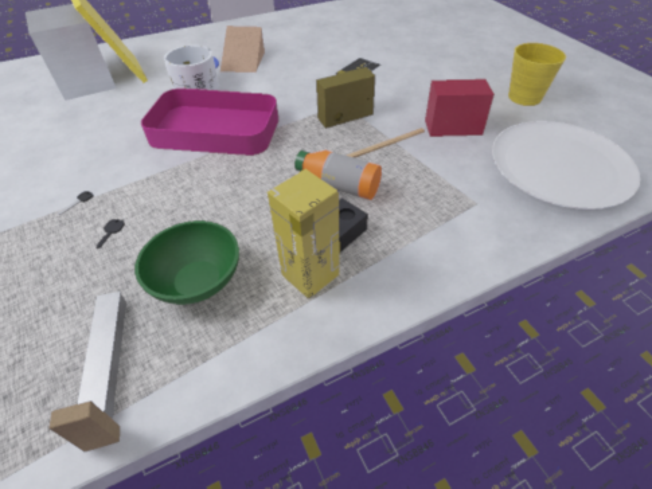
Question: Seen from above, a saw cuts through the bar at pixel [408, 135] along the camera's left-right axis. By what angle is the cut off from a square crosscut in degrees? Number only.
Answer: 63

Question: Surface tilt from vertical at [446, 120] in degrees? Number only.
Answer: 0

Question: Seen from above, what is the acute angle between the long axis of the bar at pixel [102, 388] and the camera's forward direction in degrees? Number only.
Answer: 10

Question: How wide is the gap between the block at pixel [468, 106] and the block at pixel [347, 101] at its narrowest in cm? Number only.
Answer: 8.7

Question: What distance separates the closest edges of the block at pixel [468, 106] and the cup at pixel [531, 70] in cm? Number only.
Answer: 8.4

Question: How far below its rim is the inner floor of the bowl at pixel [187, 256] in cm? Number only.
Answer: 3.9

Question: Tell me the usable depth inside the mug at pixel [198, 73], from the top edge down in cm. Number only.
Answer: 6.1

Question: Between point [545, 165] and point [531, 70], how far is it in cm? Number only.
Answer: 17.9

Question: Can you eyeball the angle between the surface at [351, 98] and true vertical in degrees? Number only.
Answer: 0

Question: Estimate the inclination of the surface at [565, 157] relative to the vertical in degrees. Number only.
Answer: 90

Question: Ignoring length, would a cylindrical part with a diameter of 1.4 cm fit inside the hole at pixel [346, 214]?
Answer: yes

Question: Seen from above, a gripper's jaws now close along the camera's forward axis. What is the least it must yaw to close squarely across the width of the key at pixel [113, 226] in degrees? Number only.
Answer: 77

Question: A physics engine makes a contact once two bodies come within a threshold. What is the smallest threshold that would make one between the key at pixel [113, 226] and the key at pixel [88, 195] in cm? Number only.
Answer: 6.1

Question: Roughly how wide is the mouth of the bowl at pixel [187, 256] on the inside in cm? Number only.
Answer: 10.2

